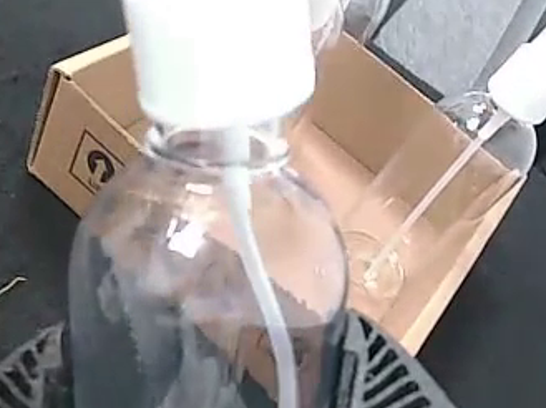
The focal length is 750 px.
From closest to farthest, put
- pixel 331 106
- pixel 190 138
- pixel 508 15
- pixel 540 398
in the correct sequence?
1. pixel 190 138
2. pixel 540 398
3. pixel 331 106
4. pixel 508 15

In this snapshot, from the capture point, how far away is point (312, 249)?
0.110m

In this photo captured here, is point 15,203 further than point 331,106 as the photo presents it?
No

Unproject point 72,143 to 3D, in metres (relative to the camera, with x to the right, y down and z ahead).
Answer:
(-0.071, -0.021, 0.263)

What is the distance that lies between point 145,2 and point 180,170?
0.077 ft

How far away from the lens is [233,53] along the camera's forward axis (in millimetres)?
92

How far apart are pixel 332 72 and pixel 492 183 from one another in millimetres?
113

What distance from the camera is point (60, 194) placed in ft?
0.915

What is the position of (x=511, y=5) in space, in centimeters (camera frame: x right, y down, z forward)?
(17.9, -14.9, 59.5)

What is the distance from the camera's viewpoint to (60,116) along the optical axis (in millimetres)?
260

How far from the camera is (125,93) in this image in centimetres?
30.0

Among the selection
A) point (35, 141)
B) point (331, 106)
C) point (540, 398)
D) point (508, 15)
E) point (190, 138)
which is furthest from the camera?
point (508, 15)

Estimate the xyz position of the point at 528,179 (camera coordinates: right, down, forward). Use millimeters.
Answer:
(146, -13, 448)

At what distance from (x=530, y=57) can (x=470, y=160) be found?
40 millimetres

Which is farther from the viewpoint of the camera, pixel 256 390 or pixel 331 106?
pixel 331 106

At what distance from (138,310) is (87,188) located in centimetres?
17.2

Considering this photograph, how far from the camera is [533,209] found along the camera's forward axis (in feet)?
1.401

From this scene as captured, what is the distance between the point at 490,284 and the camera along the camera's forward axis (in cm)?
36.7

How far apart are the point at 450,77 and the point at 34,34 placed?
0.362 m

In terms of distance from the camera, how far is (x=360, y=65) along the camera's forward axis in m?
0.362

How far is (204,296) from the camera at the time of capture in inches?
4.00

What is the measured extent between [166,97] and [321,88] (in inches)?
11.21
